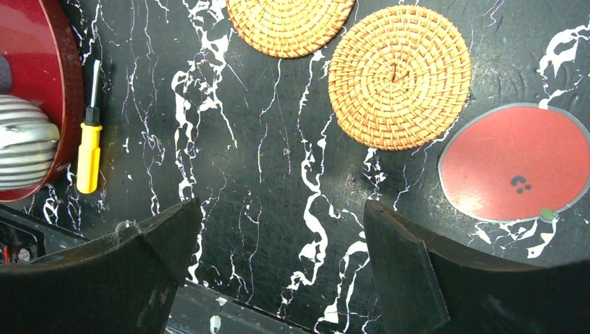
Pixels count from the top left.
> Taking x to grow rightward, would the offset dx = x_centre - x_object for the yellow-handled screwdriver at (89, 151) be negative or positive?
positive
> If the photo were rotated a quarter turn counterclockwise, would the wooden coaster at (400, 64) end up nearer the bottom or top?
top
